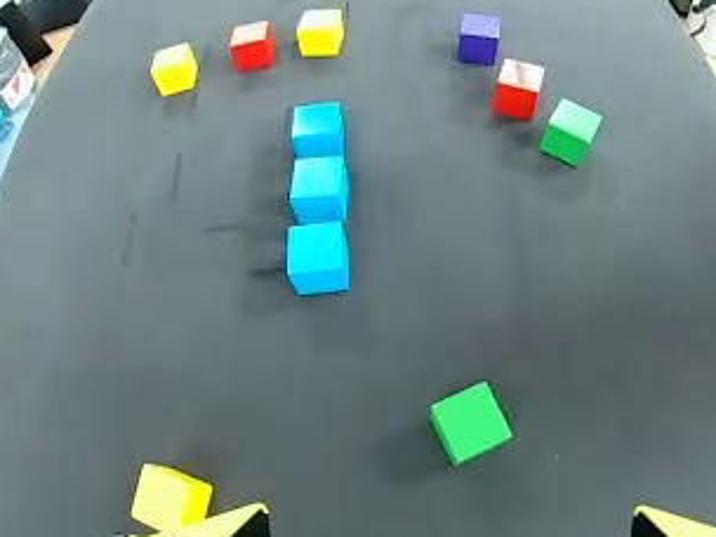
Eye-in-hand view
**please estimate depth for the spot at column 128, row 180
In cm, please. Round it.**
36 centimetres

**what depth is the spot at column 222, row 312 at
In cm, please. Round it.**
29 centimetres

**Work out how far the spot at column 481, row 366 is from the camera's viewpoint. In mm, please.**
259 millimetres

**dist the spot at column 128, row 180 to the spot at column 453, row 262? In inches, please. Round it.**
10 inches

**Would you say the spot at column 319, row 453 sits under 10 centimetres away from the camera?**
no

